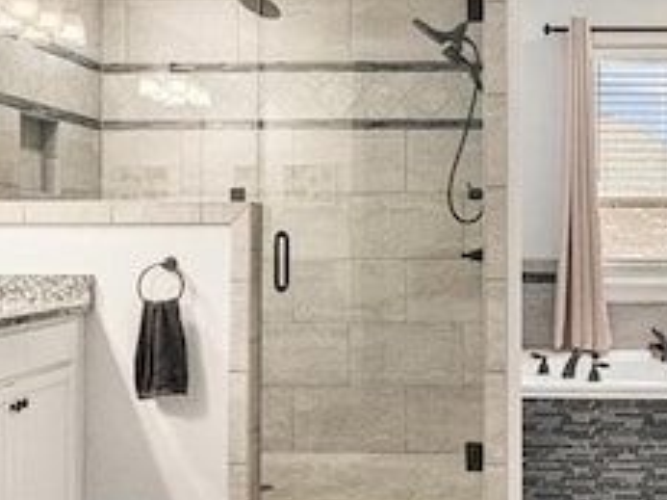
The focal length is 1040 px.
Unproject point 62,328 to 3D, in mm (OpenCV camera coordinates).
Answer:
(-877, 253, 3553)

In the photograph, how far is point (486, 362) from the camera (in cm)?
358

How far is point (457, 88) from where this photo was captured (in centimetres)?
387

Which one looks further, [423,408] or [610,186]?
[610,186]

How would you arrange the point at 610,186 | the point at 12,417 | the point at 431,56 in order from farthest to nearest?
the point at 610,186
the point at 431,56
the point at 12,417

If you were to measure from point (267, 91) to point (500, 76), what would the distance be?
3.69ft

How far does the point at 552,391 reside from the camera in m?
3.73

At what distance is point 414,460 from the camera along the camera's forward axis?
400 cm

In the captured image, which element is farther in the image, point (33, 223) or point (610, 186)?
point (610, 186)

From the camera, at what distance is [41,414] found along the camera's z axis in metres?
3.40

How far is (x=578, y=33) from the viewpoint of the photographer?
475 centimetres

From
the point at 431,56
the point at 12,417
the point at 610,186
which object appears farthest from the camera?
the point at 610,186

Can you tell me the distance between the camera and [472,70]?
3.79 metres

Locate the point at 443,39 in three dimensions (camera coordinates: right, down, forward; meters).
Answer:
(0.42, -0.81, 3.93)

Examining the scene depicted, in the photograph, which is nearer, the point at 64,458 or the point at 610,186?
the point at 64,458

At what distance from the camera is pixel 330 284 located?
406 centimetres

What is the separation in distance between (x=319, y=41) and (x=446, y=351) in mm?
1354

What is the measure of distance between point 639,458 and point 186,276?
5.72 feet

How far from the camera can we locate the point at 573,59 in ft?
15.6

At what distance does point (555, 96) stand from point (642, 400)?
1.76m

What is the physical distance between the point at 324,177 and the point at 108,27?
1.24 m

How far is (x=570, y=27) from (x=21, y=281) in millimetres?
2688

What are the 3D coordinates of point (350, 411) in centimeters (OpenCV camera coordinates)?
(8, 63, 412)
